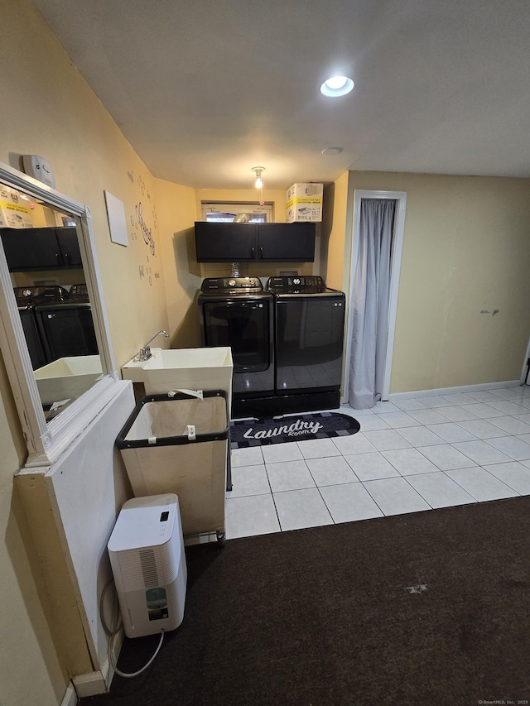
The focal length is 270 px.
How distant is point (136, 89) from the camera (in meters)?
1.33

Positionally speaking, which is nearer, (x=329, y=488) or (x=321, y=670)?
(x=321, y=670)

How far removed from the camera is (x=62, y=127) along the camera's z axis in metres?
1.08

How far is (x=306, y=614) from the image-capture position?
118 centimetres

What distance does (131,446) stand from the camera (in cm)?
119

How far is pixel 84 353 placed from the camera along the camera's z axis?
1.20 m

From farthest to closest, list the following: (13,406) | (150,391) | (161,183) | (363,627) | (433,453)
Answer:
1. (161,183)
2. (433,453)
3. (150,391)
4. (363,627)
5. (13,406)

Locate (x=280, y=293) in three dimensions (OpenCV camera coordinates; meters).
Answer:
(0.16, -0.63, 2.86)

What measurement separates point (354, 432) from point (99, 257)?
7.92ft

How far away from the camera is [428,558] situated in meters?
1.42

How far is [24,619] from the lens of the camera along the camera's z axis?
73cm

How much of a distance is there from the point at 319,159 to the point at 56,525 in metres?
2.72

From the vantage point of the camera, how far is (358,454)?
224 cm

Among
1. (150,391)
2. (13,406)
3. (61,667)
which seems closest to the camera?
(13,406)

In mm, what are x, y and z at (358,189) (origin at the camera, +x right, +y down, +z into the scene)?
(875, -1533, 2527)

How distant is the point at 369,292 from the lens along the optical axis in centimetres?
280

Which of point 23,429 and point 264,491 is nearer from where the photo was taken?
point 23,429

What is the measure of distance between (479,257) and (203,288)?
3.06 metres

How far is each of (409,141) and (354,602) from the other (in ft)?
9.18

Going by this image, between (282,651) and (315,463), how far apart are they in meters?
1.16

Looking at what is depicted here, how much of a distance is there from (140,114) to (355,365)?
8.73ft

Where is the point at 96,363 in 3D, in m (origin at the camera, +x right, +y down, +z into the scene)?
(-0.80, 0.05, 1.27)
